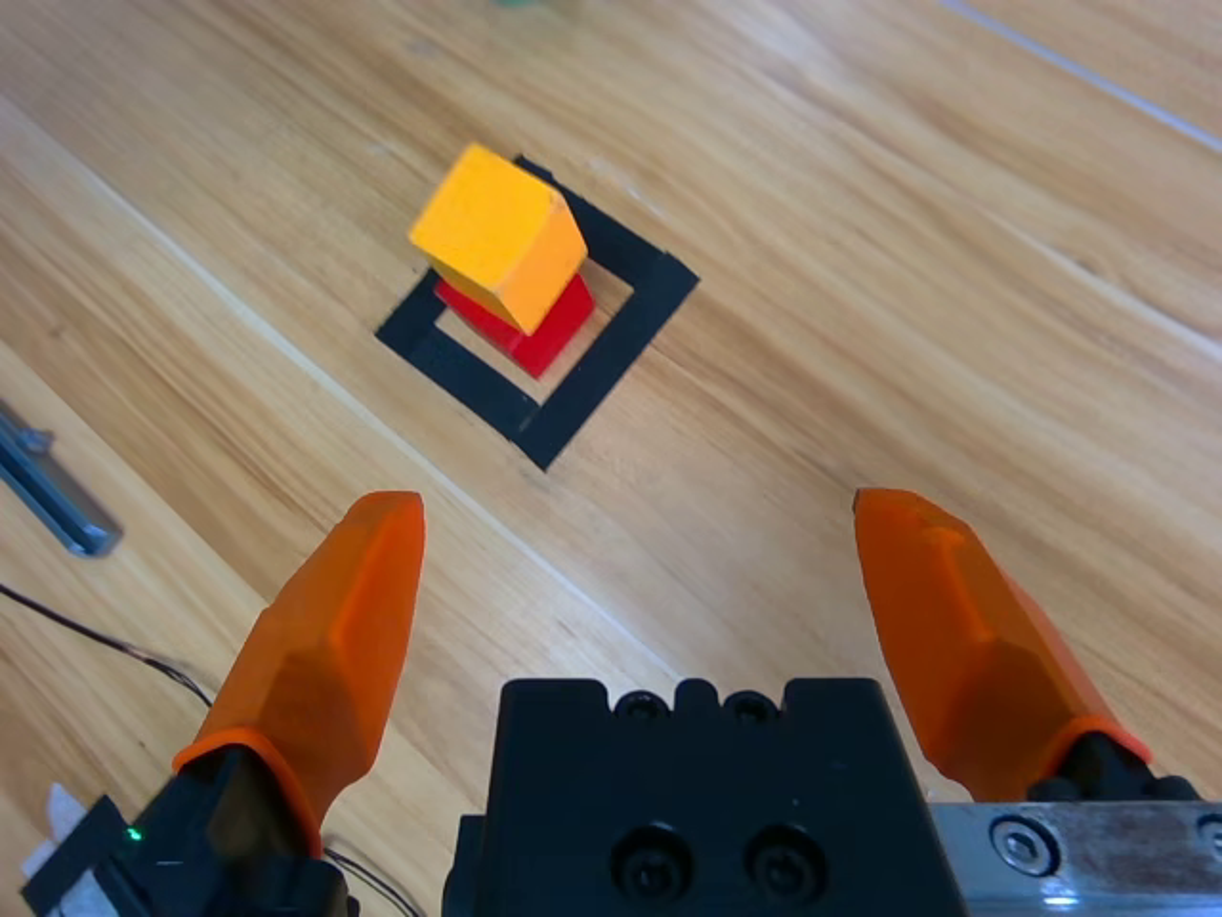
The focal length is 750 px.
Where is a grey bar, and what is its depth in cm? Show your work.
Position in the image: (48, 488)
Endpoints: (27, 503), (64, 468)
Size in pixels = √((64 − 27)² + (503 − 468)²) = 51 px
Actual size ≈ 2.3 cm
Depth = focal length × actual size ÷ size in pixels = 750 × 2.3 ÷ 51 = 33.8 cm
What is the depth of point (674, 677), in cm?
28.8
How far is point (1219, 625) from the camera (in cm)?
25.8
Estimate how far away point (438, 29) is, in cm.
35.0
